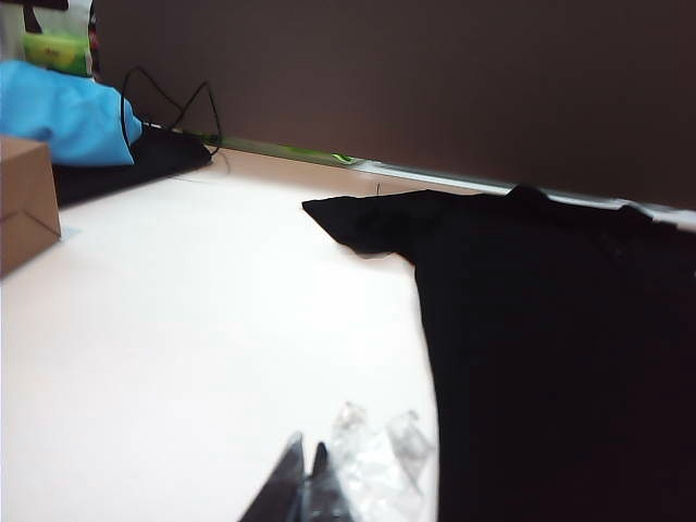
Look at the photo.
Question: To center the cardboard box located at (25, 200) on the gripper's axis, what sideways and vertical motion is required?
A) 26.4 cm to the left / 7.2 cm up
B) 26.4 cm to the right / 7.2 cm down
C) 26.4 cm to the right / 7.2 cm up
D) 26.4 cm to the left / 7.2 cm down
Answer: D) 26.4 cm to the left / 7.2 cm down

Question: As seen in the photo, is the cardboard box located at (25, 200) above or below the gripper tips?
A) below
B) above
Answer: B) above

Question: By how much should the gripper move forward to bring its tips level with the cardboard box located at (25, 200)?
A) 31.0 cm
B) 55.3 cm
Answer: A) 31.0 cm

